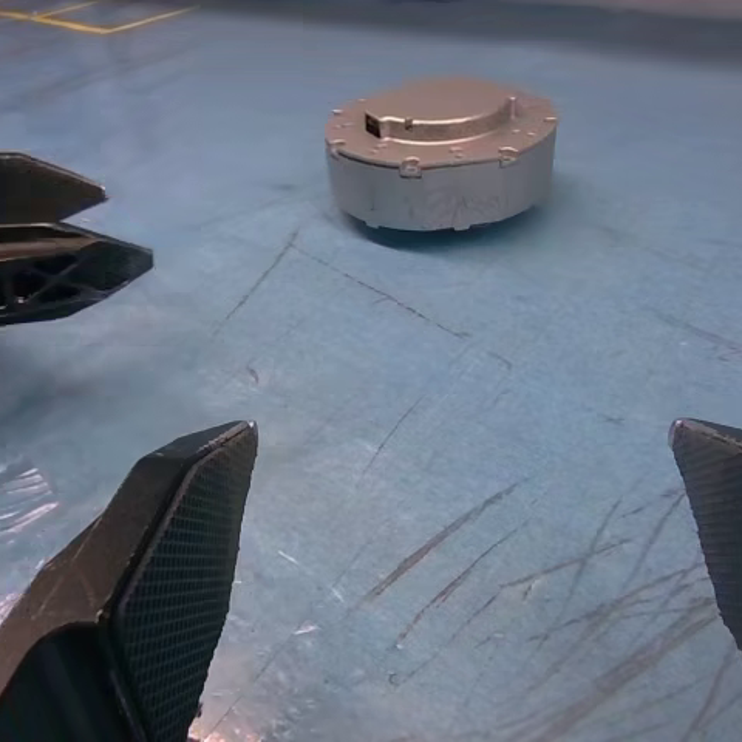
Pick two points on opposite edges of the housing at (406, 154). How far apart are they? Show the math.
True size ≈ 9.4 cm
Endpoints: (326, 154), (554, 154)
Size in the image = 554 − 326 = 228 px
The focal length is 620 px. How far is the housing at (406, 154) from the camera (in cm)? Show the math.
Depth = focal length × true size ÷ size in the image = 620 × 9.4 ÷ 228 = 25.6 cm
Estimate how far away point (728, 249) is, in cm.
24.2
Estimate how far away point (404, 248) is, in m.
0.261
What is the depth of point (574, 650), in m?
0.128
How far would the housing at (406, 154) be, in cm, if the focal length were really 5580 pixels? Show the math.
Depth = focal length × true size ÷ size in the image = 5580 × 9.4 ÷ 228 = 230.1 cm
